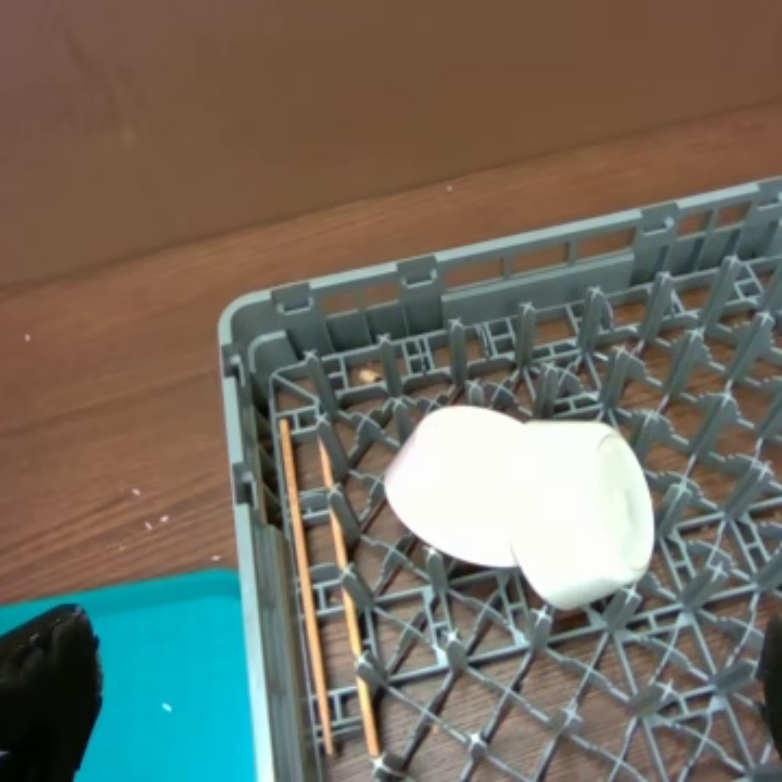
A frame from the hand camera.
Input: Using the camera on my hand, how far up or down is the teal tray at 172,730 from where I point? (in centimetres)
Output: 32.6 down
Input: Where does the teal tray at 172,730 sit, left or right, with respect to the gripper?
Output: left
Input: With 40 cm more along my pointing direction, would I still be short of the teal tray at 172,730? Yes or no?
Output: no
